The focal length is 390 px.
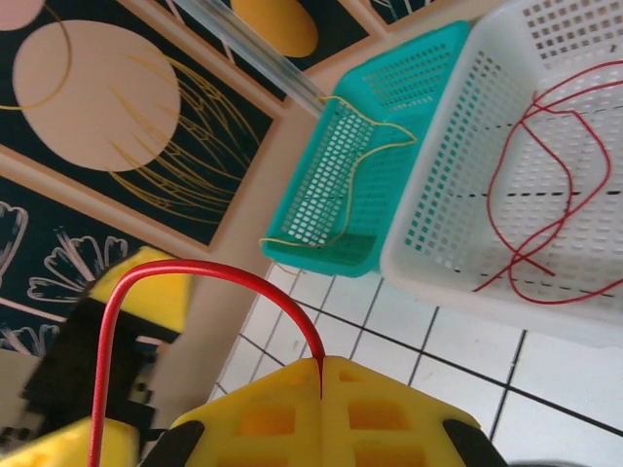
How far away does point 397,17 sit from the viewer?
22.85 inches

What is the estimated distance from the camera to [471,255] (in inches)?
16.68

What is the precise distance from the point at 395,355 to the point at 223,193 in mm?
492

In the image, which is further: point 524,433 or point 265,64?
point 265,64

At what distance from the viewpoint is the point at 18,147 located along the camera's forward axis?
0.600 m

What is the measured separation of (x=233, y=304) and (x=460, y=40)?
0.617 meters

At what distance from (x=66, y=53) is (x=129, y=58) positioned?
96 millimetres

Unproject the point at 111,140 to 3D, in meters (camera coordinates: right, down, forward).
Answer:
(-0.351, -0.171, 0.671)

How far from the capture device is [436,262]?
1.336 ft

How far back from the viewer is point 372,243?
22.43 inches

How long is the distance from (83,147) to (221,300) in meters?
0.377

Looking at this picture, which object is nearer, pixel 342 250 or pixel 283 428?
pixel 283 428

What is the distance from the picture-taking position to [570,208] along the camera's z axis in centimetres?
36.9

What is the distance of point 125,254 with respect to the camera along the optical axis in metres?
0.697

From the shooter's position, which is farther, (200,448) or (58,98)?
(58,98)

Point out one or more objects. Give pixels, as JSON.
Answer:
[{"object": "yellow cable", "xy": [362, 159]}, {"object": "red cable", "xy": [195, 266]}]

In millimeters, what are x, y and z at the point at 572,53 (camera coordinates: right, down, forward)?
(289, -203, 421)

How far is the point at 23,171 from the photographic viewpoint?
0.607 metres
